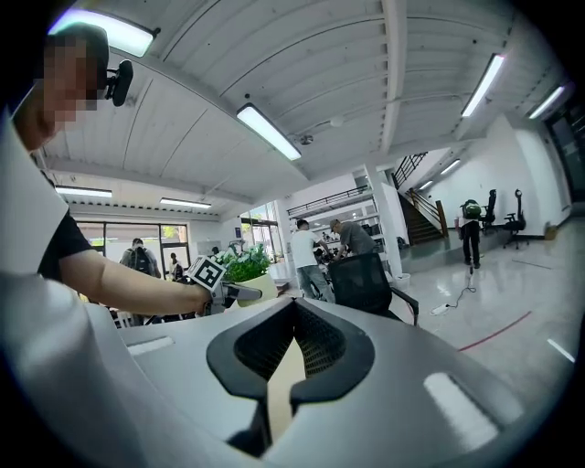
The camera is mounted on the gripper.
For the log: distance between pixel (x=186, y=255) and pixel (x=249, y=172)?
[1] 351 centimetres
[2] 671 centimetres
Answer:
[1]
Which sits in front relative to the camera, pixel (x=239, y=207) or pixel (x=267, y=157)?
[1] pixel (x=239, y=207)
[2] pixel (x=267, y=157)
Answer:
[2]
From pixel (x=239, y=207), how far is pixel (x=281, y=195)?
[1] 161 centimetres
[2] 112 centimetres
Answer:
[1]
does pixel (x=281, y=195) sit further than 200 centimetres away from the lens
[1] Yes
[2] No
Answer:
[1]
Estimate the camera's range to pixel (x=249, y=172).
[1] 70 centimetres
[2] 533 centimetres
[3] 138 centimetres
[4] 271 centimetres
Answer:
[4]
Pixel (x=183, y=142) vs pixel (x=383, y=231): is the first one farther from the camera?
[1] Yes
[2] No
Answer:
[2]
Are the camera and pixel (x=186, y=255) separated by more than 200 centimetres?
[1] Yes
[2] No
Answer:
[1]
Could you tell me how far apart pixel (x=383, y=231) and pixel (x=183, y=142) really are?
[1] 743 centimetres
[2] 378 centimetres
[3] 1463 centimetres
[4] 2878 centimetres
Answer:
[2]
